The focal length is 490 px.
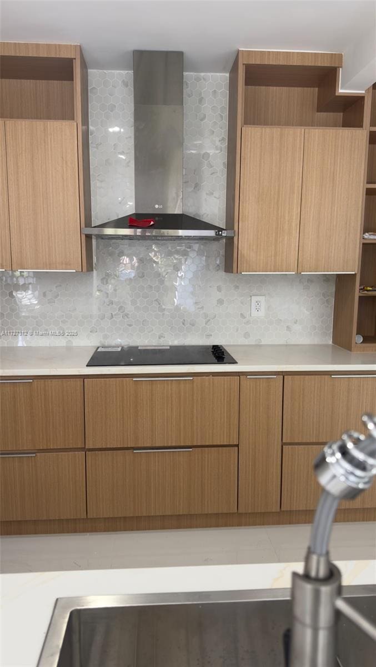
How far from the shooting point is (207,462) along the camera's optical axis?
8.66ft

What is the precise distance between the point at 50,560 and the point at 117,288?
1.57 m

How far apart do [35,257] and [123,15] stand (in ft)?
4.13

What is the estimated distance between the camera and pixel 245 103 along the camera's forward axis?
297cm

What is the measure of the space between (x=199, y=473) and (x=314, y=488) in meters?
0.65

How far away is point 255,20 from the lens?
2307mm

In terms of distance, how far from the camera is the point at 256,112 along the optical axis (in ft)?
9.74

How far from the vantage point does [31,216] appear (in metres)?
2.67

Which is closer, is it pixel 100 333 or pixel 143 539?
pixel 143 539

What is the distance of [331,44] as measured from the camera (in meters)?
2.57

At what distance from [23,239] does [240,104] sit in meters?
1.40

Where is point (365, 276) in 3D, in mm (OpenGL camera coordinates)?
(1140, 366, -3148)

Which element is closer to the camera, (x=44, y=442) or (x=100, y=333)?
(x=44, y=442)

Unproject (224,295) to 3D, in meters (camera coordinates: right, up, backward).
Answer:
(0.24, 0.24, -3.14)

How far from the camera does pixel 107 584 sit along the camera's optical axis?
2.86 ft

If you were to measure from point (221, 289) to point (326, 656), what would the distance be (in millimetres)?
2649

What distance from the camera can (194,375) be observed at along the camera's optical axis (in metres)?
2.56

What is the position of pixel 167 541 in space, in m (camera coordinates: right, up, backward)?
(-0.11, -1.11, -2.62)

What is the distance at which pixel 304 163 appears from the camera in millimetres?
2729

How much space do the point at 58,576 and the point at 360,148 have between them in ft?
8.69
